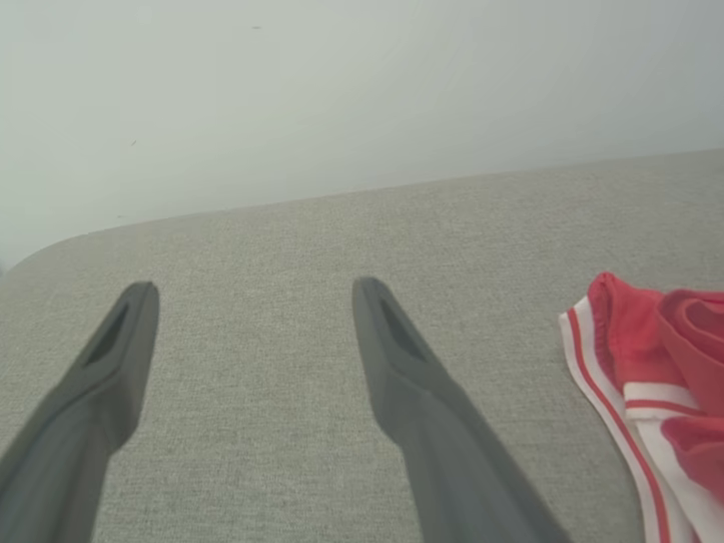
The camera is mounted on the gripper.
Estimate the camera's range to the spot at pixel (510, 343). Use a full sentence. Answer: From the viewpoint of this photo, the spot at pixel (510, 343) is 0.291 metres away.
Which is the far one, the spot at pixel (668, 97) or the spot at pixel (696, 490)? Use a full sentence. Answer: Between the spot at pixel (668, 97) and the spot at pixel (696, 490), the one lying at greater depth is the spot at pixel (668, 97).
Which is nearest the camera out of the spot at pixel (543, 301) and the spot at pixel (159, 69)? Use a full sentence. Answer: Of the spot at pixel (543, 301) and the spot at pixel (159, 69), nearest the camera position is the spot at pixel (543, 301).
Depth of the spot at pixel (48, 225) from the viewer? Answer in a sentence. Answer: The distance from the camera to the spot at pixel (48, 225) comes out to 0.741 metres.
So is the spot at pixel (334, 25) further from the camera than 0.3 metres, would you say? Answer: Yes.
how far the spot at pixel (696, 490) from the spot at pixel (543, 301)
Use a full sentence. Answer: The spot at pixel (696, 490) and the spot at pixel (543, 301) sit about 0.132 metres from each other.
